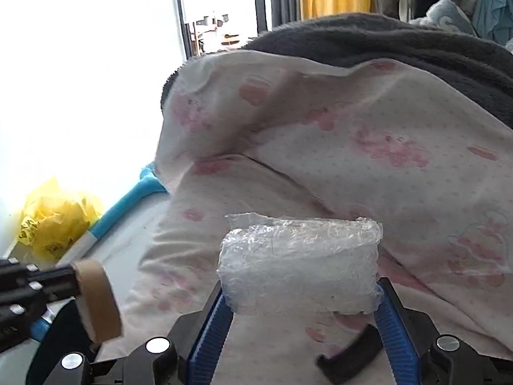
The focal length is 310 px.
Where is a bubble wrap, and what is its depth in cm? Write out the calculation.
Pixel: (298, 267)
Endpoints: (218, 262), (378, 270)
Size in pixels = √((378 − 218)² + (270 − 262)²) = 160 px
Real size ≈ 5.8 cm
Distance from the camera = focal length × real size ÷ size in pixels = 310 × 5.8 ÷ 160 = 11.2 cm
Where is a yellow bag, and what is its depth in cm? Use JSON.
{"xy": [52, 225], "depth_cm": 74.6}
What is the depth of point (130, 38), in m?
1.355
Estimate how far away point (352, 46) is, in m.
0.296
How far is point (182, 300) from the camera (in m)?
0.226
